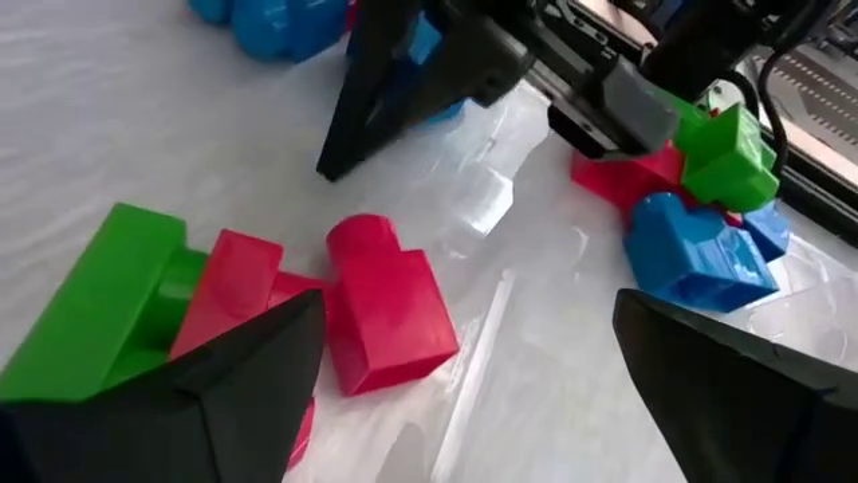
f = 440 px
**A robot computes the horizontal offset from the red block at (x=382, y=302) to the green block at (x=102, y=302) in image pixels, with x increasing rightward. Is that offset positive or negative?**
negative

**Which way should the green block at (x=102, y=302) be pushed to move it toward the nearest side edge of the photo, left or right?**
left

